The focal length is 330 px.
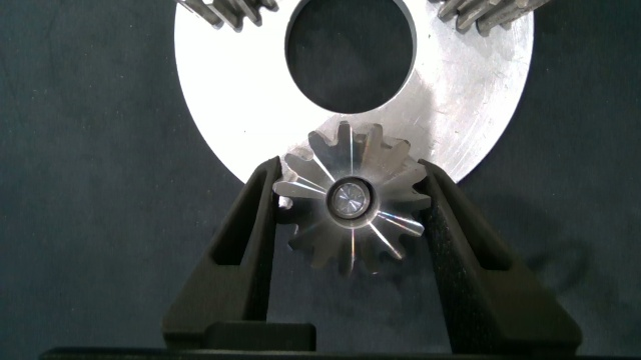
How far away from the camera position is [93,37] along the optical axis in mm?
134

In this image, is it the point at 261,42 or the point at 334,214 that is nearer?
the point at 334,214

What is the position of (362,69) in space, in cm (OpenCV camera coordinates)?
(1.7, -4.6, 13.5)

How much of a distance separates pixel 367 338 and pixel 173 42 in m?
0.160

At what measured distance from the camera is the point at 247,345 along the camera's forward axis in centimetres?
6.0

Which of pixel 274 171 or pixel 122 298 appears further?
pixel 122 298

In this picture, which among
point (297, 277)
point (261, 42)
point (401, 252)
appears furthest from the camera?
point (297, 277)

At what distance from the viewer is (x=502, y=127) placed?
13.0 cm

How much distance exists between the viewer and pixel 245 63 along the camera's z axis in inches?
5.01

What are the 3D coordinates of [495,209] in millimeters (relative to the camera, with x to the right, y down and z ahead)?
(78, 13, 145)

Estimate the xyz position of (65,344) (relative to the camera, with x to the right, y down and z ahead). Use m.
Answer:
(-0.127, 0.082, 0.161)

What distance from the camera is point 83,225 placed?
5.87 inches

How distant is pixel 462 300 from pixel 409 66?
0.093 m

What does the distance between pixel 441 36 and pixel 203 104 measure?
3.82 inches

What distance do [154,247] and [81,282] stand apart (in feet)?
0.137

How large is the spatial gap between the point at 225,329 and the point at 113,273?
0.401ft

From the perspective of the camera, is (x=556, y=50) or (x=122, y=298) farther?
(x=122, y=298)

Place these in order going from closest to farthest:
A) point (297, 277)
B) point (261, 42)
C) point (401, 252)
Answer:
point (401, 252) < point (261, 42) < point (297, 277)

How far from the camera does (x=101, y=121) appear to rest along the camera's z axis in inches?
5.52

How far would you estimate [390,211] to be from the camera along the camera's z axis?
102 millimetres

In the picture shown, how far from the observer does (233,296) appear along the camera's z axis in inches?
2.75

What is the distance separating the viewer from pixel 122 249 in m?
0.151

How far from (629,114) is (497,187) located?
61 millimetres
